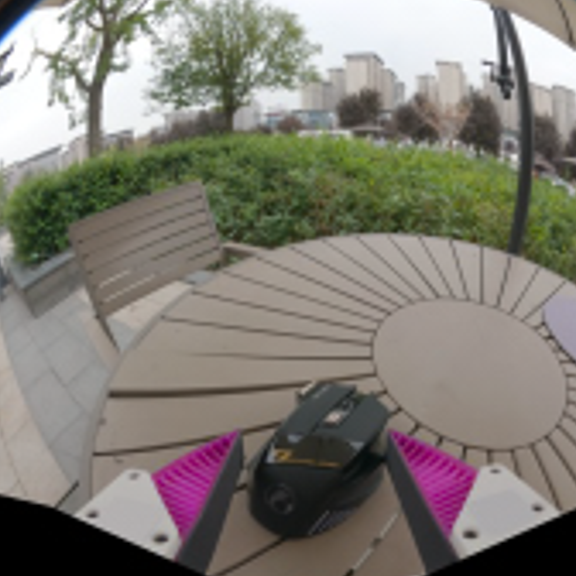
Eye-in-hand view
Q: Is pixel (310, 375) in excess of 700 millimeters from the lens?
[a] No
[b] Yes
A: a
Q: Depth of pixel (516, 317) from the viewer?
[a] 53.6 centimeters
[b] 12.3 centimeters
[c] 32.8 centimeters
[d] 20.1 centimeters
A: c
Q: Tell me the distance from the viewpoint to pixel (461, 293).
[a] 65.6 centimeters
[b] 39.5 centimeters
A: b
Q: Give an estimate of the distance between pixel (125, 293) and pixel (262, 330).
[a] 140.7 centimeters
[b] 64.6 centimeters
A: b
